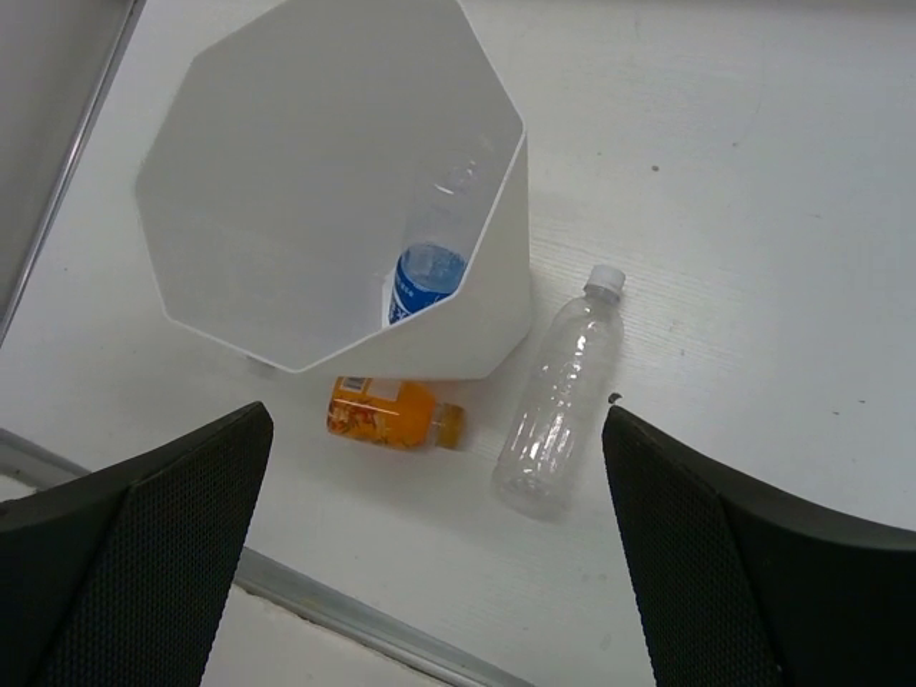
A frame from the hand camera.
Query: Along the approach direction, how far is the blue-label bottle past the fingertips? Round it.
Result: About 27 centimeters
Query: Estimate the straight-line distance from the gripper tips to the bin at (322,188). Round it.
Result: About 33 centimeters
Query: Is the blue-label bottle positioned to the left or right of the gripper in this frame?
Result: Left
